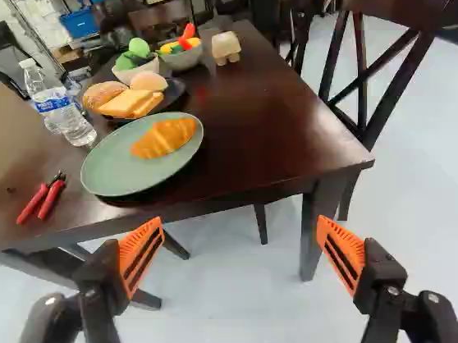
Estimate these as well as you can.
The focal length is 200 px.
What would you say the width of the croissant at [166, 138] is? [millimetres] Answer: 59 millimetres
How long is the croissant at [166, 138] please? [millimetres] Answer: 135 millimetres
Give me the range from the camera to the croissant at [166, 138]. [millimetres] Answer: 365 millimetres
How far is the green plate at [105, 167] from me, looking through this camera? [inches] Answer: 15.0 inches
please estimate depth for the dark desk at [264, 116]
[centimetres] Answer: 41.6 centimetres
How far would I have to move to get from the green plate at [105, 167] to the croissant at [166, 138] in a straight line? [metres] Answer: 0.137 metres
